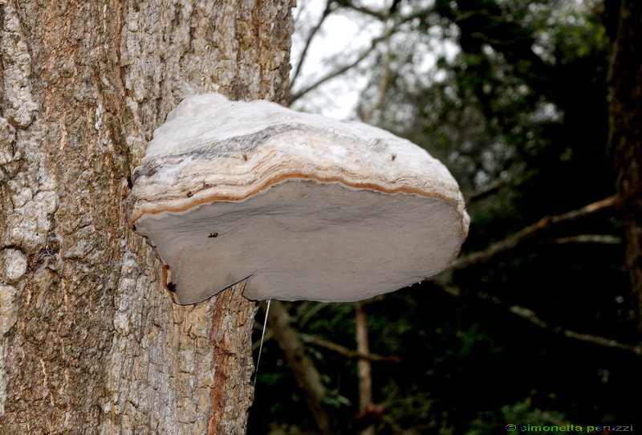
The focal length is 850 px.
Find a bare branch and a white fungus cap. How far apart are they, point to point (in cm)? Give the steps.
Bare branch: pixel (530, 233), depth ~ 166.8 cm
White fungus cap: pixel (290, 205), depth ~ 56.1 cm
Difference in the image plane ~ 43.2 cm
Depth difference = 166.8 - 56.1 = 110.7 cm
Distance = sqrt(difference in the image plane**2 + depth difference**2) = sqrt(43.2**2 + 110.7**2) = 118.8 cm
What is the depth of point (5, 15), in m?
0.583
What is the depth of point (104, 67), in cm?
61.4
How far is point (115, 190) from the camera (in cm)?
60.7
